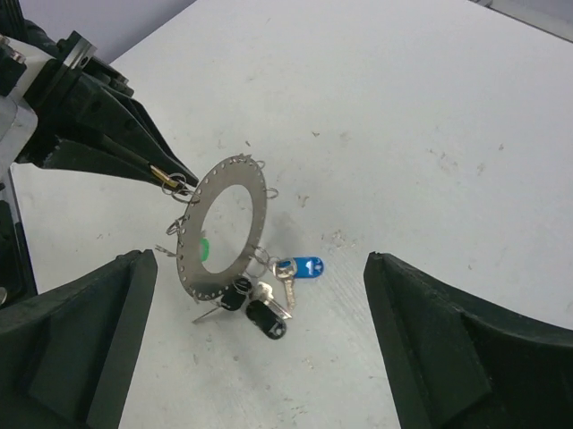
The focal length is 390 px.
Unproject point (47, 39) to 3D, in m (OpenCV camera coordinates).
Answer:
(-0.143, -0.105, 0.223)

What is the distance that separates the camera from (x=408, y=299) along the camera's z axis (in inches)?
4.32

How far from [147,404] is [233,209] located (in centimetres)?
23.2

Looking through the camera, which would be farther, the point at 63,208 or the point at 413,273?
the point at 63,208

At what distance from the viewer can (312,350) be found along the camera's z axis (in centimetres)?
36.9

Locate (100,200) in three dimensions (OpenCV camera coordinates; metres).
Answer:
(-0.271, -0.020, 0.551)

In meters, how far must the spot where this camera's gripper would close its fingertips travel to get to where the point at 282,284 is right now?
0.267

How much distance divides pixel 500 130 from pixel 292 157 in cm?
23.1

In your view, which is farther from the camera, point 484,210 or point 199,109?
point 199,109

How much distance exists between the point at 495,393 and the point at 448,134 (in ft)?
1.362

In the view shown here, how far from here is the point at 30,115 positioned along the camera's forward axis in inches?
6.15

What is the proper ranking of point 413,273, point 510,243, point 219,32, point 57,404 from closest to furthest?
point 57,404
point 413,273
point 510,243
point 219,32

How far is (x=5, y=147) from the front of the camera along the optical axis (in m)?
0.152

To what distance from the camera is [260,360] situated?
1.240 feet

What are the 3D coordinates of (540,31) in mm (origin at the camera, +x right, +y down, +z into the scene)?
(302, -218, 473)

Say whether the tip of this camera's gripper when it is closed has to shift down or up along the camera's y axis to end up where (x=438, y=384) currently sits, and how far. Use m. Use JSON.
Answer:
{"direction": "down", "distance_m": 0.022}

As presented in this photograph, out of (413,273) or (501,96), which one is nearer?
(413,273)

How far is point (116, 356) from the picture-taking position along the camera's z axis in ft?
0.369

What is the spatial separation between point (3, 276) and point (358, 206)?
497mm

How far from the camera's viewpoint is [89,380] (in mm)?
95

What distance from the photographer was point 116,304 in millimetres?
113

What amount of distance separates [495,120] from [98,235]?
0.510m

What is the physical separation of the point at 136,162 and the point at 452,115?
1.171 ft

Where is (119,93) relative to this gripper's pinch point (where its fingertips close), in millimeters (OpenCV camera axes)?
(-100, -99, 103)

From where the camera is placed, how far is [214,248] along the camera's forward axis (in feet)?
1.494

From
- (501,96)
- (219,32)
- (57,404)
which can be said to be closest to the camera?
(57,404)

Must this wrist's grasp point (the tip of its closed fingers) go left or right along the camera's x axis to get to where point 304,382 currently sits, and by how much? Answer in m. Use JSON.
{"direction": "right", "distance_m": 0.027}
